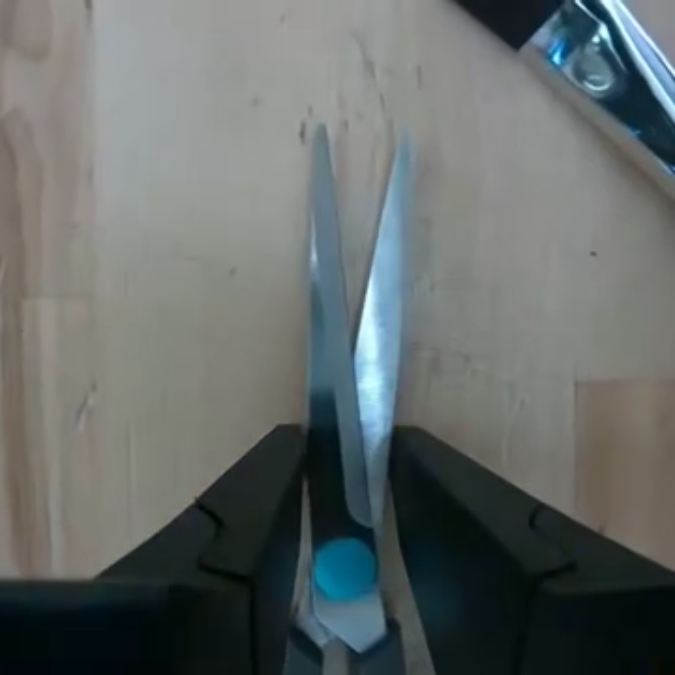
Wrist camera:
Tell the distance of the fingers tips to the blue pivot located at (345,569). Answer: 0.8 in.
